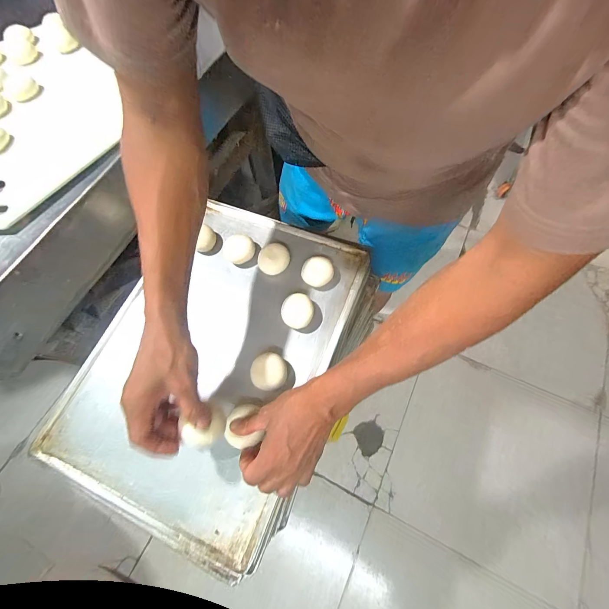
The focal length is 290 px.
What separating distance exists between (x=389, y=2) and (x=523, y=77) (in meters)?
0.085

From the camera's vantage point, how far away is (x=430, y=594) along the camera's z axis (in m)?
0.825

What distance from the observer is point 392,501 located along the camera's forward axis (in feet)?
2.994

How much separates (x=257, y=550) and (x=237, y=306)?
316 mm

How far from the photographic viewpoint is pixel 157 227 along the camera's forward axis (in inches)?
11.79

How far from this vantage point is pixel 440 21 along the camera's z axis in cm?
15.8

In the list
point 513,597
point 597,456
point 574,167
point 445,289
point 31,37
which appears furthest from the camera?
point 597,456

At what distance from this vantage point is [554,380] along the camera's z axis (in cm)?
104.1

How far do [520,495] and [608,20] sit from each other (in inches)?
47.25

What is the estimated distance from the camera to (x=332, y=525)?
88.9cm

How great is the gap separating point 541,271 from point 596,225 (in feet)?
0.154

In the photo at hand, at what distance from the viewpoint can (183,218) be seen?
311 millimetres

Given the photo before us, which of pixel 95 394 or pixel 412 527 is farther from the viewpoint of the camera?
pixel 412 527

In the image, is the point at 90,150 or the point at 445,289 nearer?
the point at 445,289

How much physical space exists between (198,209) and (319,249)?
210mm

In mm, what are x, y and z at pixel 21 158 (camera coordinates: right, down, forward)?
(-430, -222, 443)

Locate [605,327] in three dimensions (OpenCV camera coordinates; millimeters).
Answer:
(1107, 84, 1072)

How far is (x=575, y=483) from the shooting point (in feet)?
2.959

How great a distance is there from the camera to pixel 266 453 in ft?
1.037

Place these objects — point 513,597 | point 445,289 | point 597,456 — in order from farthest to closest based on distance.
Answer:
point 597,456 → point 513,597 → point 445,289

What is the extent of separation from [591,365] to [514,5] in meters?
1.334

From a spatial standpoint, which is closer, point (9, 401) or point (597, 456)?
point (597, 456)

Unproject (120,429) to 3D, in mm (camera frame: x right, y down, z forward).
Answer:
(-255, 173, 403)
